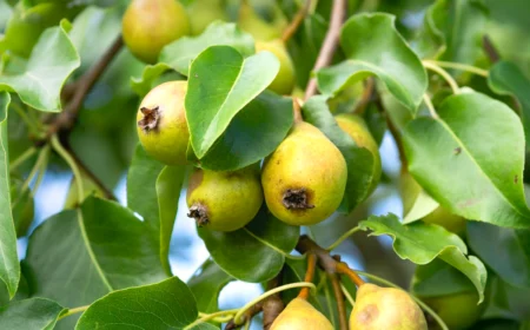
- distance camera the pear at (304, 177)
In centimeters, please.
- Roughly 57.3 centimetres.
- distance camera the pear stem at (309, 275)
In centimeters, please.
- Roughly 61.3 centimetres.
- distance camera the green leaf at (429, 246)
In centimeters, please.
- Roughly 61.5 centimetres.
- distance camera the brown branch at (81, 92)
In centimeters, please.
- Roughly 84.7 centimetres.
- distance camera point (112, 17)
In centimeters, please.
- Roughly 86.7 centimetres.
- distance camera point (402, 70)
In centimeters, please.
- Roughly 68.1 centimetres.
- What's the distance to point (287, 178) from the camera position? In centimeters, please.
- Roughly 57.6 centimetres.
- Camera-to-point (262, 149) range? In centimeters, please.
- Roughly 59.2 centimetres.
